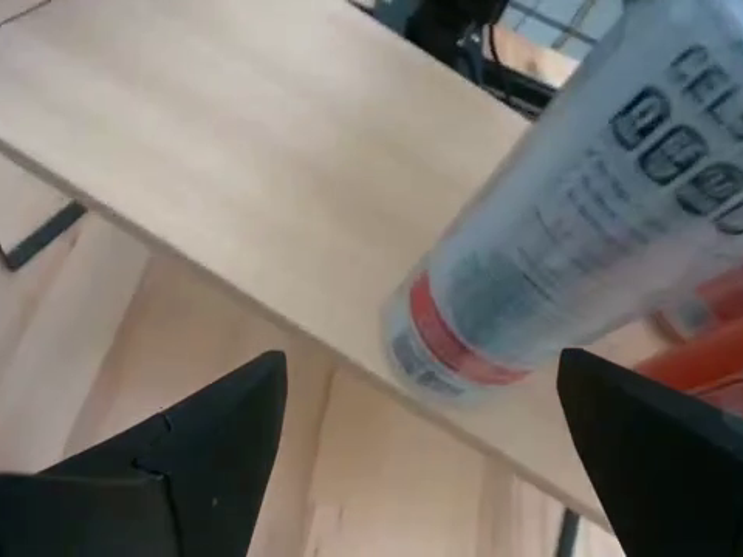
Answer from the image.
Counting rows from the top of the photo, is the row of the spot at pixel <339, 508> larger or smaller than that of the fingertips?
The row number is larger for the spot at pixel <339, 508>.
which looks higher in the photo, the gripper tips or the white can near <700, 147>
In the photo, the white can near <700, 147> appears higher than the gripper tips.
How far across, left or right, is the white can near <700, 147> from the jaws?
The horizontal offset in the image from the tool tip to the white can near <700, 147> is 2.0 inches to the right.
